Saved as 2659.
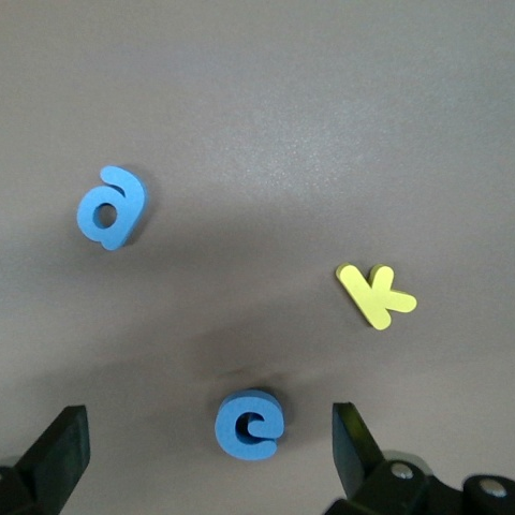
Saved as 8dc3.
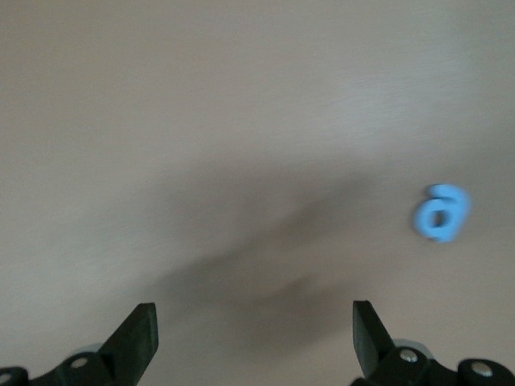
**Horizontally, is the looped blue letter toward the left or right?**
Right.

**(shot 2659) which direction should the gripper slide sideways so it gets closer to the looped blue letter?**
Left.

